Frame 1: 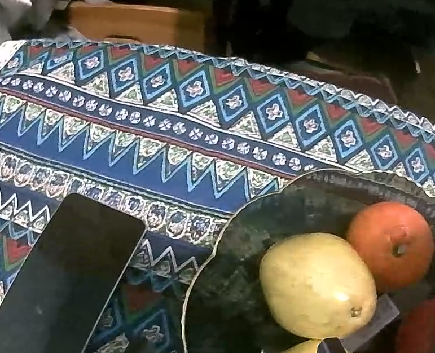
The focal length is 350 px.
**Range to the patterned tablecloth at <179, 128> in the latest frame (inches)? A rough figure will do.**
Its depth is about 11 inches.

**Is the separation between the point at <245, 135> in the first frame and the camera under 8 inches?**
no

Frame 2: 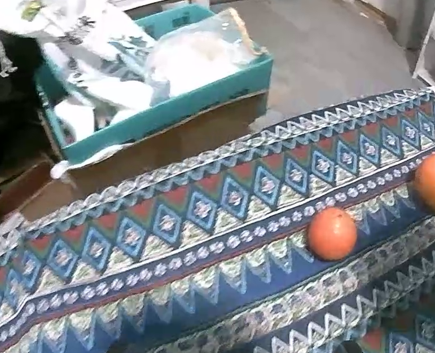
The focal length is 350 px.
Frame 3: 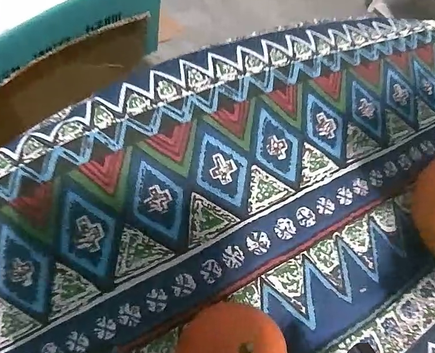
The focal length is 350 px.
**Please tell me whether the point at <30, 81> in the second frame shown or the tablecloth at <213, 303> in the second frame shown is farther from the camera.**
The point at <30, 81> in the second frame shown is the farther one.

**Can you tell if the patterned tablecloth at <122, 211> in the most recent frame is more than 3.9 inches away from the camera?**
yes

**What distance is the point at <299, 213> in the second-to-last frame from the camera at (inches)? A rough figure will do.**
It's about 13 inches away.

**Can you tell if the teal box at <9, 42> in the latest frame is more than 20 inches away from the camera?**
no

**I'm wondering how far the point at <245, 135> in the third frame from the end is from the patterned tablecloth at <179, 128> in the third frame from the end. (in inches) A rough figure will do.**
About 2 inches.

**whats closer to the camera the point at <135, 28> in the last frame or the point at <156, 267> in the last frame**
That's the point at <156, 267> in the last frame.

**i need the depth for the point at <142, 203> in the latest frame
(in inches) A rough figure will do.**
6 inches from the camera.

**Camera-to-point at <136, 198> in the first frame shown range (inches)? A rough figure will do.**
10 inches from the camera.

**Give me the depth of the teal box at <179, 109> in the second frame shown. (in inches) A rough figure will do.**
Its depth is about 19 inches.

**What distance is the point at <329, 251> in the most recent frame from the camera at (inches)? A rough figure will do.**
It's 7 inches away.

